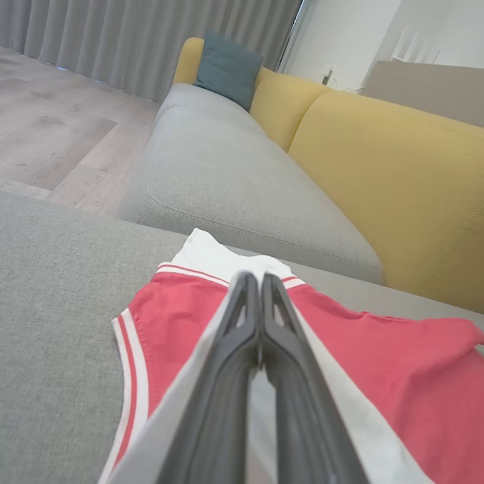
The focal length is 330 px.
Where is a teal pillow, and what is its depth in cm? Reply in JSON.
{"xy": [228, 66], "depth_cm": 243.7}
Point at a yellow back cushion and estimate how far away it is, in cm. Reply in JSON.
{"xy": [462, 202], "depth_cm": 65.2}
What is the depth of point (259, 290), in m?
0.098
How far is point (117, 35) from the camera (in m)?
2.976
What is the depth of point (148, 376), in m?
0.212
